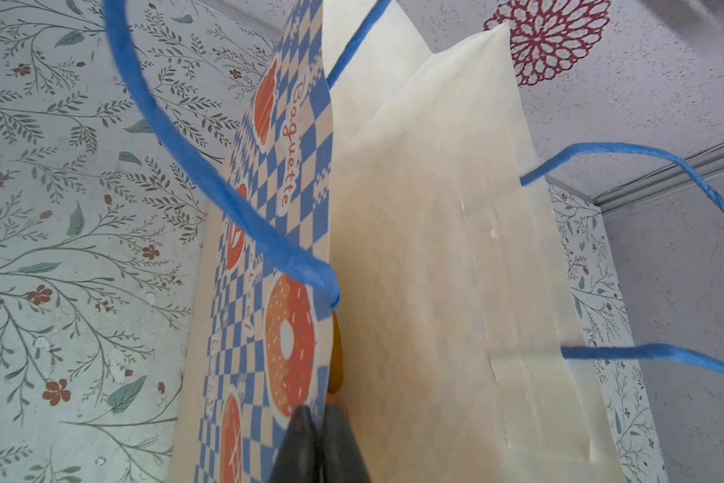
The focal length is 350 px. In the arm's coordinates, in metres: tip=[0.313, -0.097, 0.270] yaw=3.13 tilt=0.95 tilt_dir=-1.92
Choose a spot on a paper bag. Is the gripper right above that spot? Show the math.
Paper bag: pixel (500, 472)
Going straight down, the gripper lands at: (270, 415)
Error right in the picture ≈ 0.119 m
Error up in the picture ≈ -0.028 m
Picture right, in the arm's axes = (cos(yaw), sin(yaw)) = (cos(3.13), sin(3.13)) = (-1.000, 0.012)
Picture up, in the arm's axes = (-sin(yaw), cos(yaw)) = (-0.012, -1.000)
Move = error right × picture right + error up × picture up = 0.119 × (-1.000, 0.012) + (-0.028) × (-0.012, -1.000) = (-0.119, 0.029) m
Goal = tip + move = (0.313, -0.097) + (-0.119, 0.029) = (0.194, -0.068) m
Length of the move = √((-0.119)² + 0.029²) = 0.122 m
Lined up (within 0.02 m)? 0.122 ≥ 0.02, so no
